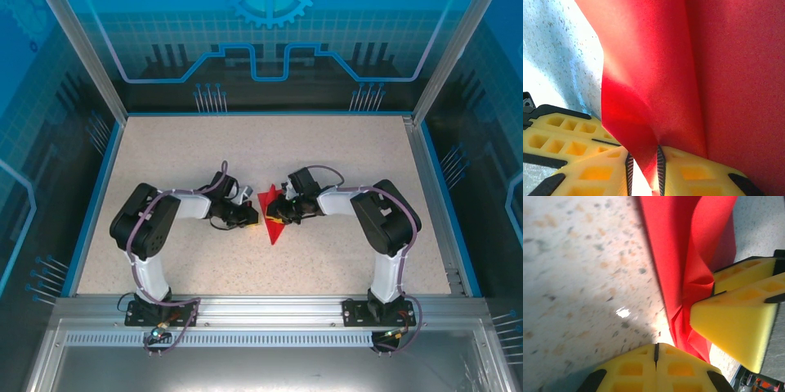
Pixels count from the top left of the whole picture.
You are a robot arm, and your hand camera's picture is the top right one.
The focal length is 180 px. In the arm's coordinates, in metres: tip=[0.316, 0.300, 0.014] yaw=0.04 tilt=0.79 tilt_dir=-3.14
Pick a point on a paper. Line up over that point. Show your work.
Paper: at (679, 58)
Going straight down, the gripper lands at: (645, 154)
Gap right in the picture ≈ 0.014 m
Gap up in the picture ≈ 0.052 m
Picture right, in the arm's axes = (cos(yaw), sin(yaw)) = (cos(0.04), sin(0.04)) = (0.999, 0.040)
Picture up, in the arm's axes = (-sin(yaw), cos(yaw)) = (-0.040, 0.999)
Move = gap right × picture right + gap up × picture up = 0.014 × (0.999, 0.040) + 0.052 × (-0.040, 0.999) = (0.012, 0.053) m
Target = tip + move = (0.316, 0.300) + (0.012, 0.053) = (0.328, 0.353) m
Distance to move = √(0.012² + 0.053²) = 0.054 m
Lined up already (within 0.02 m)? 0.054 ≥ 0.02, so no
